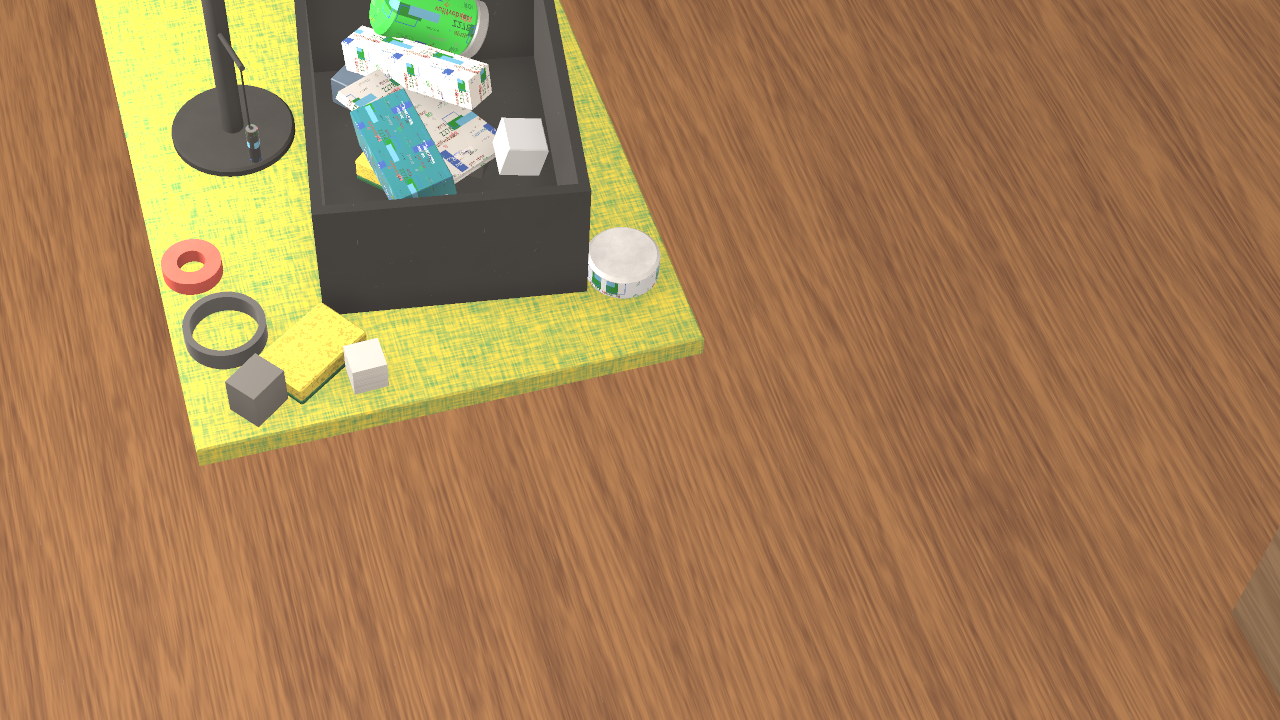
### In the actual world, the box at pixel (418, 67) is how far from point (577, 244)? No need to be exact.
0.3 meters

### Could you estimate how far point (1169, 162) is from the camera? No need to be exact.
3.8 meters

### Could you estimate how far the box at pixel (418, 67) is from the camera? No need to be exact.
2.3 meters

### Is point (886, 538) more in the foreground than the battery at pixel (253, 143)? Yes or no?
no

### Do you think point (168, 357) or the jar at pixel (433, 23) is closer to the camera?
the jar at pixel (433, 23)

